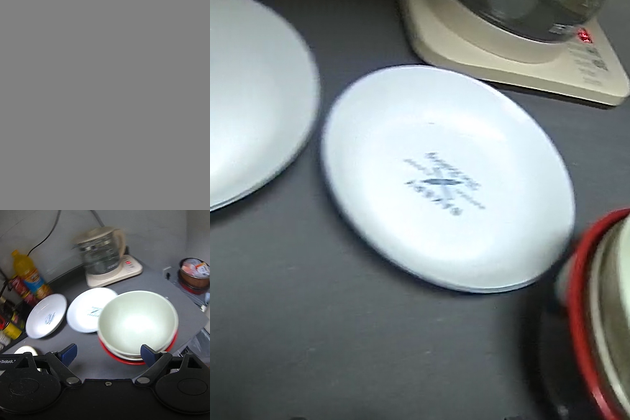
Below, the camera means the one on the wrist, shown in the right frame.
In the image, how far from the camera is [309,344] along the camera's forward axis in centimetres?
27.4

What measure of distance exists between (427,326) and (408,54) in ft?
0.736

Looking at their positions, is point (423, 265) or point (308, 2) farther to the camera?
point (308, 2)

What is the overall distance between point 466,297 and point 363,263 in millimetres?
66

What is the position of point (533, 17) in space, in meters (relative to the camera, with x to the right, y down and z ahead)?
(0.085, -0.148, 0.384)

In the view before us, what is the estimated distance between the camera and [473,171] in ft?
1.206

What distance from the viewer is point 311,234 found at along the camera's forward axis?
1.007ft

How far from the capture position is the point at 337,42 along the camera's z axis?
15.70 inches

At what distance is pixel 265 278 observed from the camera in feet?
0.931

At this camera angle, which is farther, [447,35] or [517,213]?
[447,35]

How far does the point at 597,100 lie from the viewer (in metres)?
0.462

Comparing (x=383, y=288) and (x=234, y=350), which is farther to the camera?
(x=383, y=288)

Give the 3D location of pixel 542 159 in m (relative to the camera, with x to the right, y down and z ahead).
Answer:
(0.085, -0.037, 0.372)

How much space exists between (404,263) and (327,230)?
0.175 ft

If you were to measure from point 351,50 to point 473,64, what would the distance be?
9.2 cm

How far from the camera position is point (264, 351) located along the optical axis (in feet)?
0.862

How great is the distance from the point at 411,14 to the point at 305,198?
0.626ft

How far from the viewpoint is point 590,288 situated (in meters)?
0.252

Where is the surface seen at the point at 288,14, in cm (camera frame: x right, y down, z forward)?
(-10.1, -15.7, 39.7)

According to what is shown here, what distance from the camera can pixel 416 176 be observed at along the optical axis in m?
0.349

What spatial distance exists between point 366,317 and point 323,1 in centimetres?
26.9

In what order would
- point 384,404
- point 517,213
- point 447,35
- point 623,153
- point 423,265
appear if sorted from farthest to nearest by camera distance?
point 623,153, point 447,35, point 517,213, point 423,265, point 384,404

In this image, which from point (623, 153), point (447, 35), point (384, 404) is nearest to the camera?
point (384, 404)
